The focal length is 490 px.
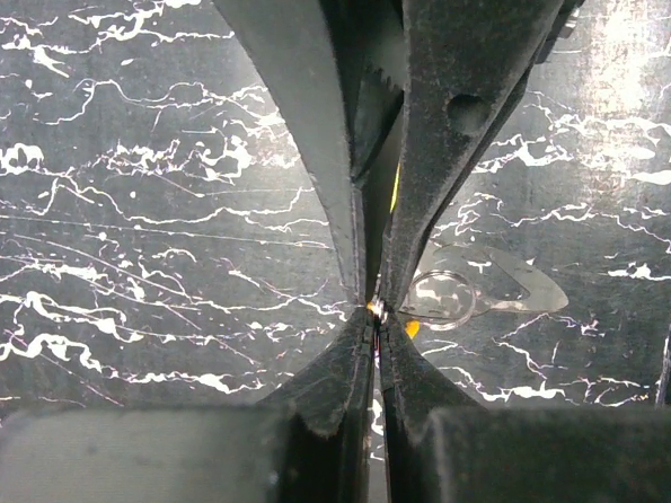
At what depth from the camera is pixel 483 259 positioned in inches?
13.35

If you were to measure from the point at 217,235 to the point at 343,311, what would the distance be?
118mm

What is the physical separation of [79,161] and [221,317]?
0.575 feet

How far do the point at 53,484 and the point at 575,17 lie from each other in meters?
0.345

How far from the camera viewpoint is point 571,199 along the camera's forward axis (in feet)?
1.031

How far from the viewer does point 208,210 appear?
0.398 m

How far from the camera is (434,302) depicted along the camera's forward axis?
35.6 centimetres

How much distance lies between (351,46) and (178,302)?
14.67 inches

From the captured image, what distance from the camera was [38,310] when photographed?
0.469 metres

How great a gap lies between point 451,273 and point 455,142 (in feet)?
0.883

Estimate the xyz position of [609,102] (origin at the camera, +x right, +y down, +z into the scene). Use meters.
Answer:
(0.176, -0.096, 0.297)

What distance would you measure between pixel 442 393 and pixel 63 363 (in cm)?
48.0

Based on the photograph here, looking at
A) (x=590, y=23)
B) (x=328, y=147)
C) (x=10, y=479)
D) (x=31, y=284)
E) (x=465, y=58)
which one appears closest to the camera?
(x=10, y=479)

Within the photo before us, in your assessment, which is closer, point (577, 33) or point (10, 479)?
point (10, 479)

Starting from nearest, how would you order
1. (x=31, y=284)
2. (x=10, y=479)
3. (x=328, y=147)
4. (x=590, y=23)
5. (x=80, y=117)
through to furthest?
(x=10, y=479) → (x=328, y=147) → (x=590, y=23) → (x=80, y=117) → (x=31, y=284)

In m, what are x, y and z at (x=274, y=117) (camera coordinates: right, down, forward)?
(-0.044, -0.098, 0.367)

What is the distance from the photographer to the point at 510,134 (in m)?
0.319

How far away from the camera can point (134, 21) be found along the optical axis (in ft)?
1.270

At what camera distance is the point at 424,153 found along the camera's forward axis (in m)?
0.094

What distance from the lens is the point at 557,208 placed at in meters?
0.318

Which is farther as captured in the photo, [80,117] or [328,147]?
[80,117]

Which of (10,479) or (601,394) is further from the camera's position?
(601,394)

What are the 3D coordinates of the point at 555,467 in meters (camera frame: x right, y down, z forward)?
(0.014, 0.014, 0.030)
